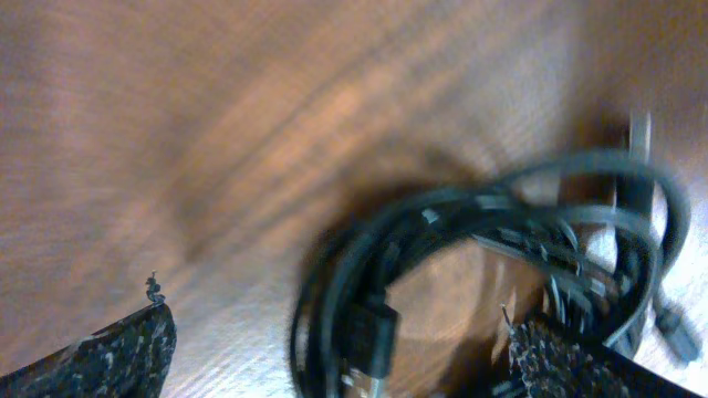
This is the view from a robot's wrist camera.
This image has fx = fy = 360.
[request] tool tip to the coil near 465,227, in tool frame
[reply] Right 1.3 in, up 0.8 in, forward 0.7 in
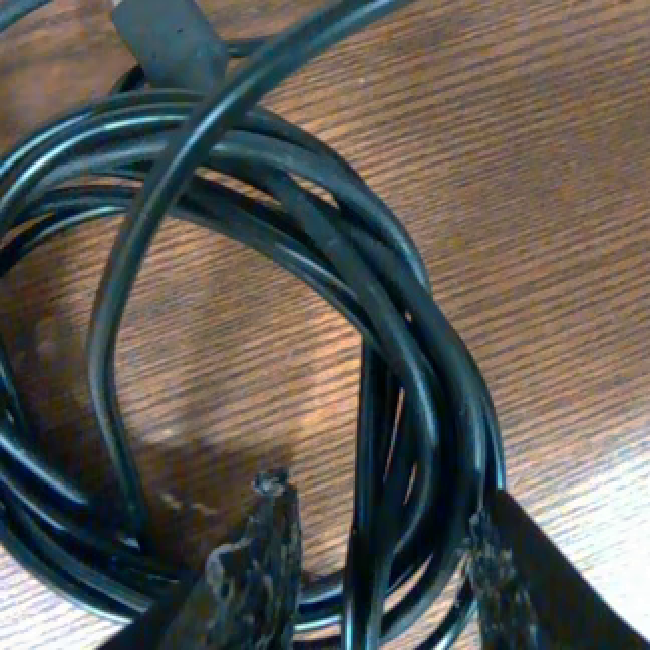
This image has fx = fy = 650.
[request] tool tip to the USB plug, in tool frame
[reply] Left 1.7 in, up 2.5 in, forward 2.1 in
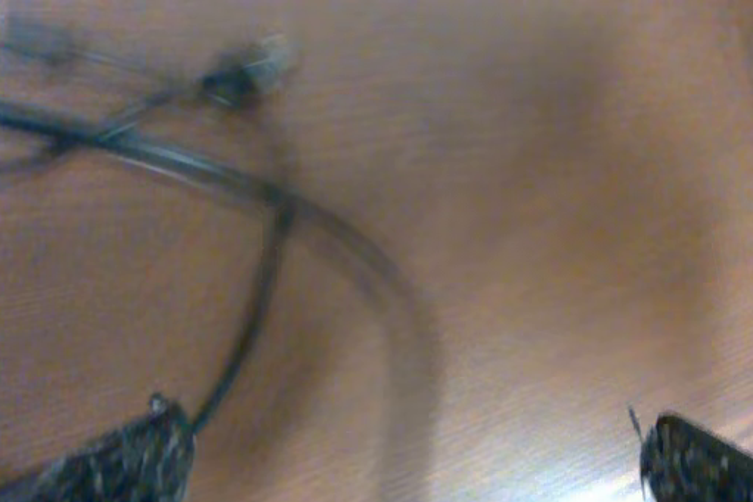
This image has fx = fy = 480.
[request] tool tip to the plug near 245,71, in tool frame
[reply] Left 2.8 in, up 2.3 in, forward 5.0 in
